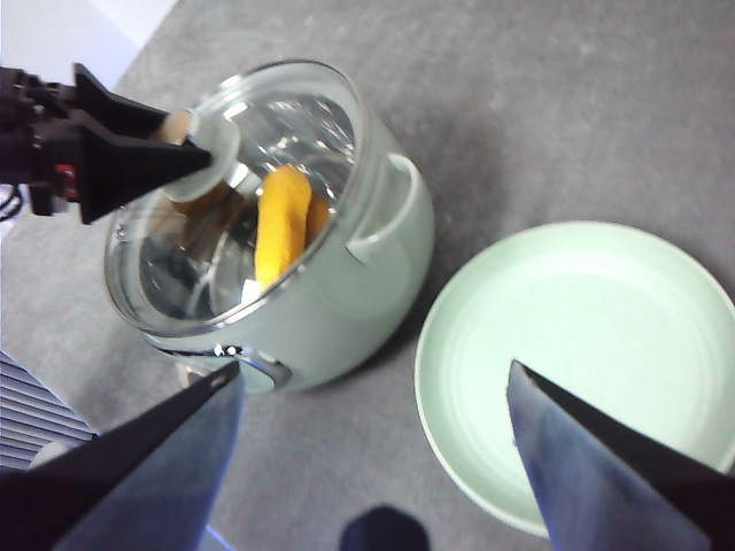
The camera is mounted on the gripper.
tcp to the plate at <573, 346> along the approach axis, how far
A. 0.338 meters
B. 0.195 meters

B

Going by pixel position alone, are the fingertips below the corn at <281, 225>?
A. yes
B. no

A

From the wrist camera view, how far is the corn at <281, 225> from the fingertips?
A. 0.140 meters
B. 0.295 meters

B

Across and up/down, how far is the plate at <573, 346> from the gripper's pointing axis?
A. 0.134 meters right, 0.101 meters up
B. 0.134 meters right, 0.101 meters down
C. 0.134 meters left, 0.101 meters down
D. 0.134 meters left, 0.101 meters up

B

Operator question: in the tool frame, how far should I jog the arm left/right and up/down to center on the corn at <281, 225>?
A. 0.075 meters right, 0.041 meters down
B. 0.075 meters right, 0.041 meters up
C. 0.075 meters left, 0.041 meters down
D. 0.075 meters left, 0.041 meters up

C

